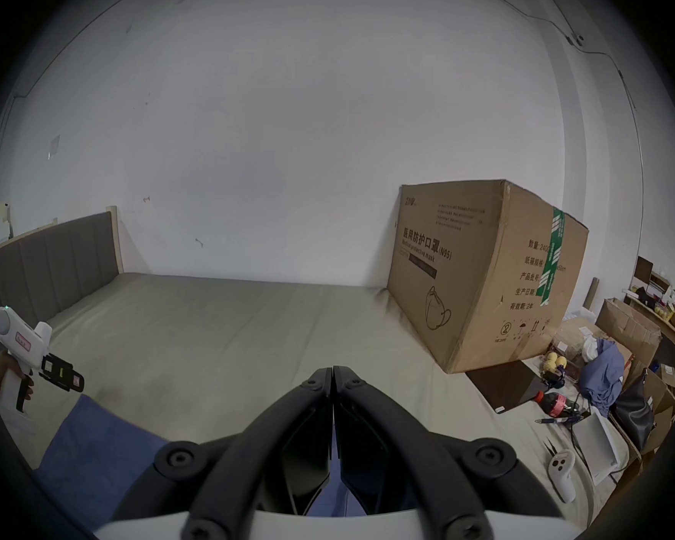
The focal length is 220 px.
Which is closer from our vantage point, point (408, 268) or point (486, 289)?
point (486, 289)

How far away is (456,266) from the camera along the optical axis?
52.1 cm

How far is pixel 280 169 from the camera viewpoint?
846mm

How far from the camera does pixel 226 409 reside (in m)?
0.331

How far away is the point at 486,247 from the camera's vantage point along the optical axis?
0.410 meters

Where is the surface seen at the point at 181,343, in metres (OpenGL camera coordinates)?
(-0.431, -0.200, -0.477)

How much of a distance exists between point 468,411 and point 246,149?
117.0 cm

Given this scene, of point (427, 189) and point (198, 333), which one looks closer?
point (198, 333)

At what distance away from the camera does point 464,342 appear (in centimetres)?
46.4

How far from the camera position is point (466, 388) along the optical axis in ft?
1.419

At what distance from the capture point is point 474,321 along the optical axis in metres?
0.444

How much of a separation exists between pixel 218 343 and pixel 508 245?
2.495ft

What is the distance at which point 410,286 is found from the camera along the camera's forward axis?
798 mm

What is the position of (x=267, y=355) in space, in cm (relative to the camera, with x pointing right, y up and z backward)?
(-17.8, -21.6, -50.7)

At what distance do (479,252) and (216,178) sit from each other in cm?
101.9

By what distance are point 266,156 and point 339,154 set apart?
313mm

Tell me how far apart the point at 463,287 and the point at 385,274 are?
571mm

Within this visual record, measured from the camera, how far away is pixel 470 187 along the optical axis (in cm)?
46.1

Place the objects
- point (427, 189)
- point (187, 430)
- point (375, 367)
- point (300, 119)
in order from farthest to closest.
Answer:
1. point (300, 119)
2. point (427, 189)
3. point (375, 367)
4. point (187, 430)

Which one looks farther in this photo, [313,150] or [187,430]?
[313,150]

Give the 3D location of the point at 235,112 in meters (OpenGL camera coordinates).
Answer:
(-0.452, 0.702, -0.732)

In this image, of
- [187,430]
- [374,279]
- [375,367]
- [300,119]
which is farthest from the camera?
[374,279]

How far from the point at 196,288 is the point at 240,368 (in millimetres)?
542
